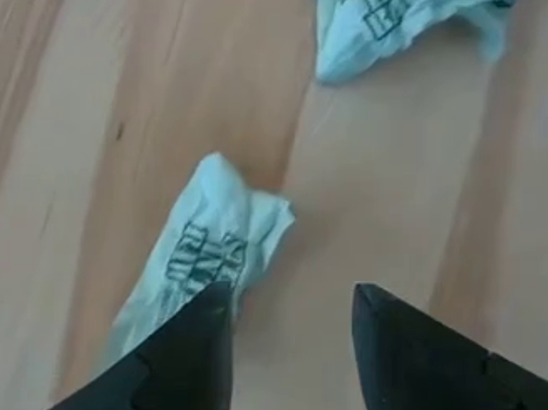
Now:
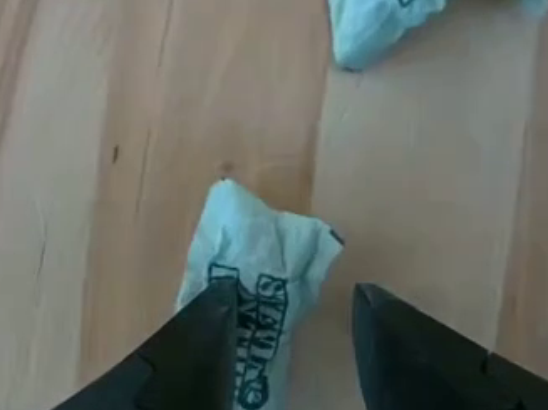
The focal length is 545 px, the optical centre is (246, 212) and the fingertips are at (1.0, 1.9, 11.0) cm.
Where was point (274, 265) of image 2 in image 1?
[238, 228]
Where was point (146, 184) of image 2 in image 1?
[143, 161]
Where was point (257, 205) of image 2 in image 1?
[236, 177]
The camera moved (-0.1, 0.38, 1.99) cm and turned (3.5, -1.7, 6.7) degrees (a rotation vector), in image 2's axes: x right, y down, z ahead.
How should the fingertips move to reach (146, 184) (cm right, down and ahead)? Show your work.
Same point in image 1: (143, 161)
Lens distortion: small
Corrected for the turn = (143, 161) rotated by (-3.5, 1.7, -6.7) degrees = (157, 206)
Parallax in y = 206 − 184 = 22 px
Pixels from centre = 206 − 212 = -6 px
Depth = (focal length × move down − pixels from centre × move ahead) ÷ parallax = (545 × 0.38 − (-6) × 1.99) ÷ 22 = (207.1 − (-11.94)) ÷ 22 = 219.04 ÷ 22 = 10.0 cm
Right of the camera = (x − centre x) × depth ÷ focal length = (146 − 246) × 10.0 ÷ 545 = -1.8 cm
Down from the camera = (y − centre y) × depth ÷ focal length = (184 − 212) × 10.0 ÷ 545 = -0.5 cm
Offset = (right, down, depth) − fingertips = (-1.8, -0.5, 10.0) − (1.0, 1.9, 11.0) = (-2.8, -2.4, -1.0) cm
Between the fingers? no
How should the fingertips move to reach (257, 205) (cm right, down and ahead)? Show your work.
Same point in image 1: (236, 177)
Lens distortion: small
Corrected for the turn = (236, 177) rotated by (-3.5, 1.7, -6.7) degrees = (250, 211)
Parallax in x = 250 − 257 = -7 px, too small to triangulate
Estimated depth ≈ 10.2 cm
Right of the camera = (x − centre x) × depth ÷ focal length = (257 − 246) × 10.2 ÷ 545 = 0.2 cm
Down from the camera = (y − centre y) × depth ÷ focal length = (205 − 212) × 10.2 ÷ 545 = -0.1 cm
Offset = (right, down, depth) − fingertips = (0.2, -0.1, 10.2) − (1.0, 1.9, 11.0) = (-0.8, -2.0, -0.8) cm
Between the fingers? no
